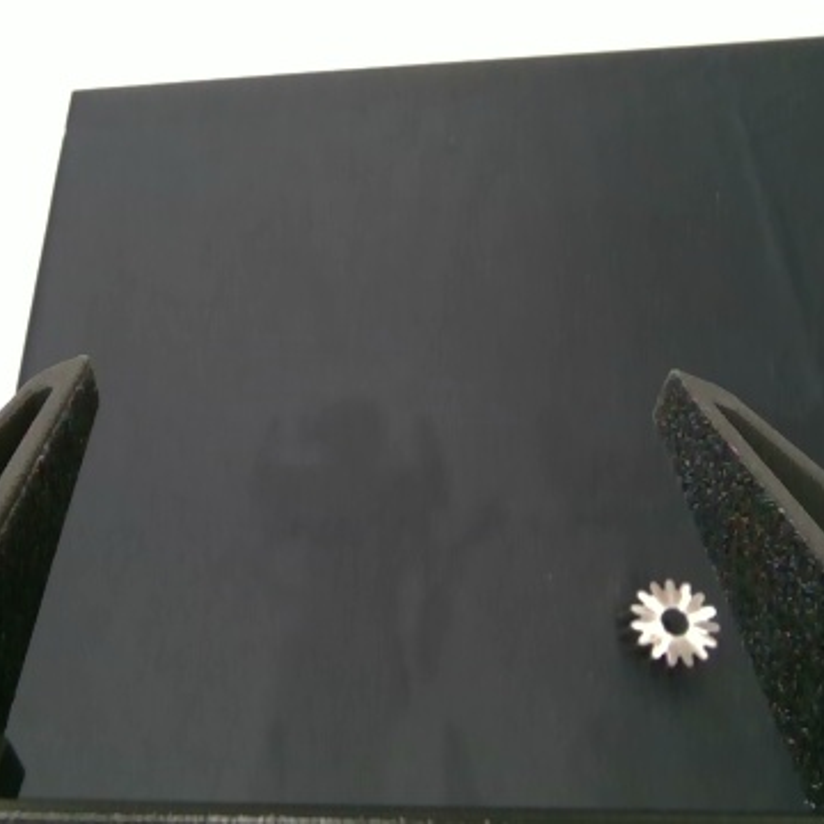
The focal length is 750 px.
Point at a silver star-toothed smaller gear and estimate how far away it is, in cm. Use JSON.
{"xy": [674, 626], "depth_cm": 46.0}
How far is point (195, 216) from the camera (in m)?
0.642
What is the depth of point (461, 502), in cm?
51.4
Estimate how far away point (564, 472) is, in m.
0.517
